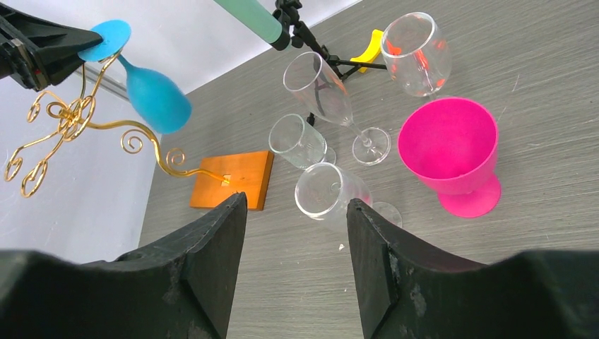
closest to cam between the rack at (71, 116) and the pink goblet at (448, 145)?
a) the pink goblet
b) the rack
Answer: a
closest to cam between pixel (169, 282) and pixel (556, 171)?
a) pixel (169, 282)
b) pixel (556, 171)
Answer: a
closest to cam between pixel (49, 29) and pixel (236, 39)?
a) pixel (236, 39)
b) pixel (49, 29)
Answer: b
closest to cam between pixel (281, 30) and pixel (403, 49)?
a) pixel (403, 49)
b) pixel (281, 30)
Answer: a
